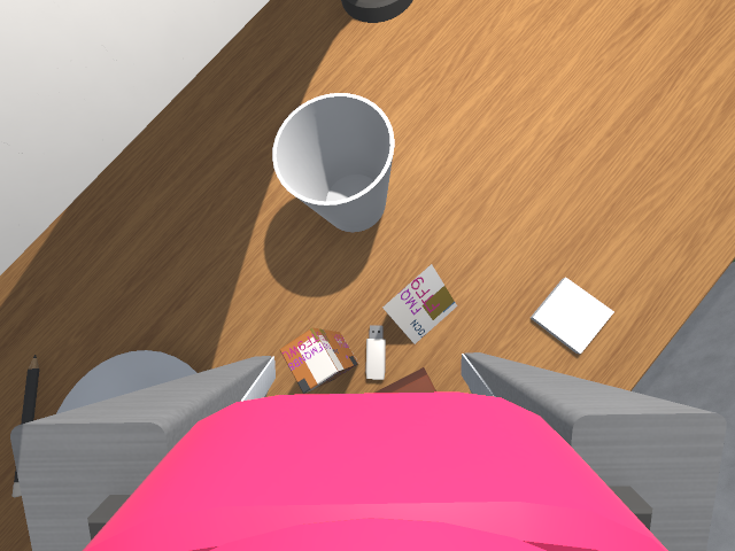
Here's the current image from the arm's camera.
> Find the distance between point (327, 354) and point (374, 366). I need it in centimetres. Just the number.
8
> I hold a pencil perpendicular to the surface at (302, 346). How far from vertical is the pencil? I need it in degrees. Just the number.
0
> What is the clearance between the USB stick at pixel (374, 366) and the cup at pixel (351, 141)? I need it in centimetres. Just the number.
9
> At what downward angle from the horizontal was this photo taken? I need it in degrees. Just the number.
76
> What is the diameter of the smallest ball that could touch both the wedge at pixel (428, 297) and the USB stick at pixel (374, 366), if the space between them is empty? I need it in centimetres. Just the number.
1
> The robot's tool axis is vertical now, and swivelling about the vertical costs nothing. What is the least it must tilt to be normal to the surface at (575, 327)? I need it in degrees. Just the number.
0
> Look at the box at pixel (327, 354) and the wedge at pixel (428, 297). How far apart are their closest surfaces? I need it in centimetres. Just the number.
5
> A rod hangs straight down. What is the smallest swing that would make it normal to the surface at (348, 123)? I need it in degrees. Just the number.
82
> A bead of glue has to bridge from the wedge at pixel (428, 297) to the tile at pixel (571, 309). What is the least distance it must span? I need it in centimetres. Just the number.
6
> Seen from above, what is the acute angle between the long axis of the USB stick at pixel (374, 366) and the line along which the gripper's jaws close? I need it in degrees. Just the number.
88
